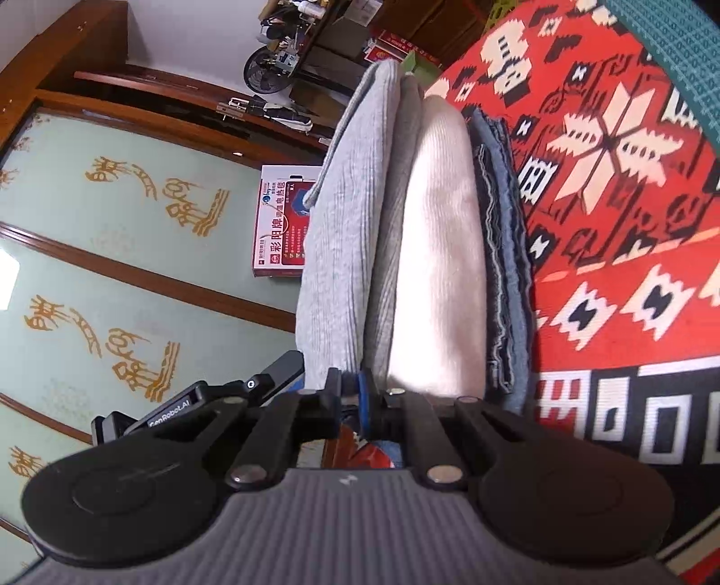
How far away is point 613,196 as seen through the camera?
0.393 ft

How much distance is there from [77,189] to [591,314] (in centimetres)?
179.2

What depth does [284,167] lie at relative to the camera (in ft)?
4.783

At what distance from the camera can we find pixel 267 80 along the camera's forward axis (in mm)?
1838

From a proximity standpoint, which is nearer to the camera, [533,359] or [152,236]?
[533,359]

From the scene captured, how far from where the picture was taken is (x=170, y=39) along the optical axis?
1650 mm

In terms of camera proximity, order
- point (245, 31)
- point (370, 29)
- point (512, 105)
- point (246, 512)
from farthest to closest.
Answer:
point (245, 31) → point (370, 29) → point (512, 105) → point (246, 512)

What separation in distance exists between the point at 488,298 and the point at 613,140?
11.5 cm

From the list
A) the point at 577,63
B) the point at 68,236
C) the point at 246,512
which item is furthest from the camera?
the point at 68,236

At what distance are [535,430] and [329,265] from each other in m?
0.128

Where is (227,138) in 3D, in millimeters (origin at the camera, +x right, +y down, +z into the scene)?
(-575, -756, 1411)

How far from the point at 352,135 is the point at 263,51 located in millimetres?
2133

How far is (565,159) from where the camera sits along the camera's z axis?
0.498 feet

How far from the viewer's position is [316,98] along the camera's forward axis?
2.107m

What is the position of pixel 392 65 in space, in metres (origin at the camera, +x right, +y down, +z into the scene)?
(0.030, -0.150, 0.179)

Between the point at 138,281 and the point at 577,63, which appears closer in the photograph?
the point at 577,63

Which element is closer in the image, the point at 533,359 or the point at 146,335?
the point at 533,359

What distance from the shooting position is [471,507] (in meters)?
0.046

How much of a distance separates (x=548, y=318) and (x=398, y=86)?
0.162 metres

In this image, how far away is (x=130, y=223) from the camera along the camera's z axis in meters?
1.240

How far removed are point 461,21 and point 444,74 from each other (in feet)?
4.239

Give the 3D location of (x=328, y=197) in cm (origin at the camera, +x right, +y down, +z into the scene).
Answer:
(-1.1, -6.1, 20.1)

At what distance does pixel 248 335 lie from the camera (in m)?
1.357
